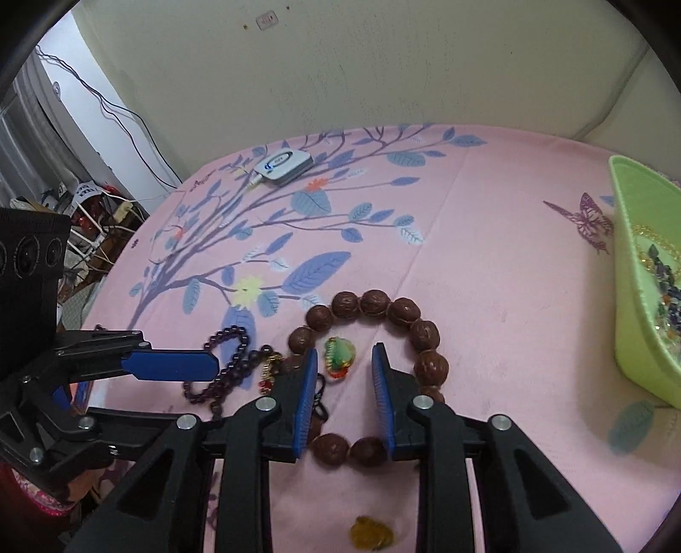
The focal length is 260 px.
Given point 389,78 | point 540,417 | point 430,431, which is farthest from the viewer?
point 389,78

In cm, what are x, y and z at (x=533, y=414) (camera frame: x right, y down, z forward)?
(9.0, 5.8, 8.9)

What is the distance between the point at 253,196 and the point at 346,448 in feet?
0.98

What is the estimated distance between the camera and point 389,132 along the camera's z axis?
11.51 inches

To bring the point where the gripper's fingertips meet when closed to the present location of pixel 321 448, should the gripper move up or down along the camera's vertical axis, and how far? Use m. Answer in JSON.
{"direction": "down", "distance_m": 0.035}

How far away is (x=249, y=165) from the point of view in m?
0.39

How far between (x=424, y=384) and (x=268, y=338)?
104 mm

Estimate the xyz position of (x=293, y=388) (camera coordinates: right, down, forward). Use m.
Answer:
(-0.018, 0.035, 0.090)

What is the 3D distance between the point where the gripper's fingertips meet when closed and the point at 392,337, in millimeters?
30

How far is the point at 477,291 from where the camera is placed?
137 millimetres

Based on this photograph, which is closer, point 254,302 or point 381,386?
point 381,386

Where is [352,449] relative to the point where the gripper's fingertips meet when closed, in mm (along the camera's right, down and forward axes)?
(3, 35, -27)

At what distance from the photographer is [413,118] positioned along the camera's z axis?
0.27 metres

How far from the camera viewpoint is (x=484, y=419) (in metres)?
0.10

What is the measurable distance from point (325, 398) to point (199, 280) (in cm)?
18.6

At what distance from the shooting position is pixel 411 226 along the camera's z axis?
0.599 feet

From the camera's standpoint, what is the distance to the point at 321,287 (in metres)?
0.18

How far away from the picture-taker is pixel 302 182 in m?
0.28

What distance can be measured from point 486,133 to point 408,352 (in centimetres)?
26.6

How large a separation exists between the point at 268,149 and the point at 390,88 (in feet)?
0.80

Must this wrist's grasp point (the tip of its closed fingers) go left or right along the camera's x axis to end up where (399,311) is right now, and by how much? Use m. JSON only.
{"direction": "right", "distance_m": 0.028}

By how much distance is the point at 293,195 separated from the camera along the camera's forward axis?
0.874 feet

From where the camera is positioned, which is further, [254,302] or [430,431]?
[254,302]

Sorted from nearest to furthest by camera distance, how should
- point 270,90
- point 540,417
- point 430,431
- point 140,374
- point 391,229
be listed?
point 430,431 → point 540,417 → point 140,374 → point 391,229 → point 270,90

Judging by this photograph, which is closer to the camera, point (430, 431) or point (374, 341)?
point (430, 431)

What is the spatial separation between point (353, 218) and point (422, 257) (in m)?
0.07

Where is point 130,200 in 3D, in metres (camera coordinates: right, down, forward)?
(-0.616, -0.262, 0.540)
